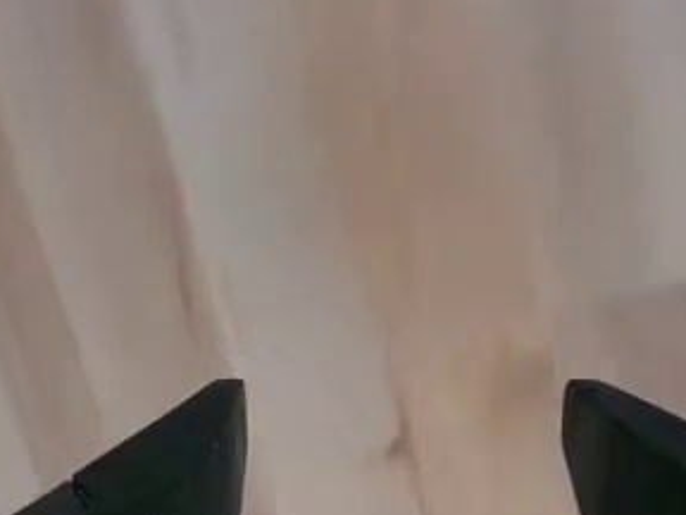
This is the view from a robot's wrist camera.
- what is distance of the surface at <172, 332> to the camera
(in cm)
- 22.6 centimeters.
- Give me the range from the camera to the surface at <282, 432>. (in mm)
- 229 millimeters.
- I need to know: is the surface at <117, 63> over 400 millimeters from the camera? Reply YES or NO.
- NO.
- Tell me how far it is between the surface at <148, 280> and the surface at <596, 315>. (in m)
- 0.128 meters.
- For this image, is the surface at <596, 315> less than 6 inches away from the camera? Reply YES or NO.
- NO.
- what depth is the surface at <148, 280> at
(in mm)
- 224 millimeters.
